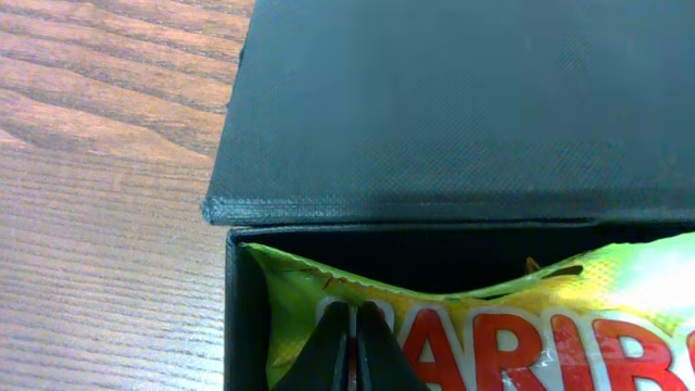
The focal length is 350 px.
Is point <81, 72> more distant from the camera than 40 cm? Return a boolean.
false
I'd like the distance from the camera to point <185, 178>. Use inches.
Estimated at 6.1 in.
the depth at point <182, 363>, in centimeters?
14.7 cm, roughly.
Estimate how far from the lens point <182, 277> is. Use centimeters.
Roughly 15.0 cm.
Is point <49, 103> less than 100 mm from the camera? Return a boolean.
false
